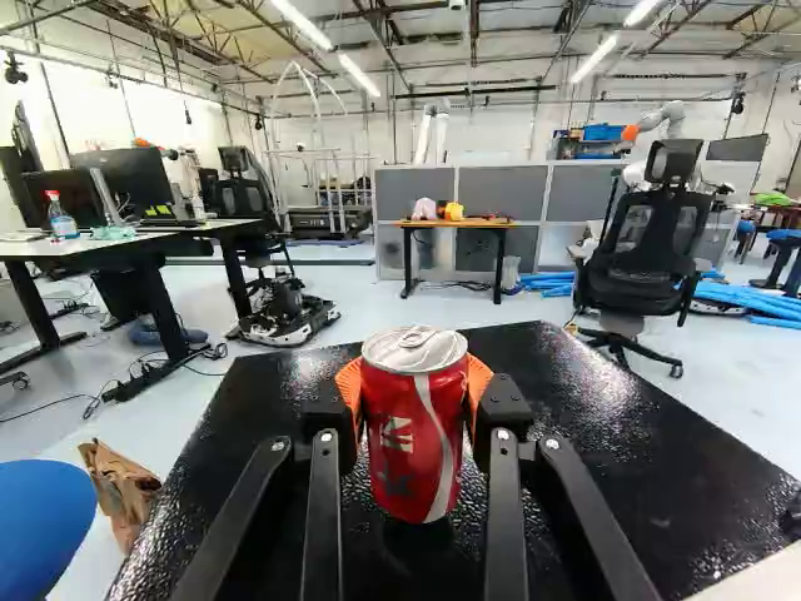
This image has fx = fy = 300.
Question: Could you check which is nearer to the camera, the brown paper bag or the red can?
Options: the brown paper bag | the red can
Answer: the red can

Question: Edge to edge, how wide is the red can?
Options: 1.6 centimeters | 2.4 centimeters | 3.4 centimeters | 5.0 centimeters
Answer: 5.0 centimeters

Question: So how long's the red can?
Options: 11.2 centimeters | 18.1 centimeters | 47.2 centimeters | 29.2 centimeters
Answer: 11.2 centimeters

Question: What is the Euclidean distance between the red can and the brown paper bag?
Options: 27.0 centimeters | 54.4 centimeters | 109.5 centimeters | 220.3 centimeters
Answer: 109.5 centimeters

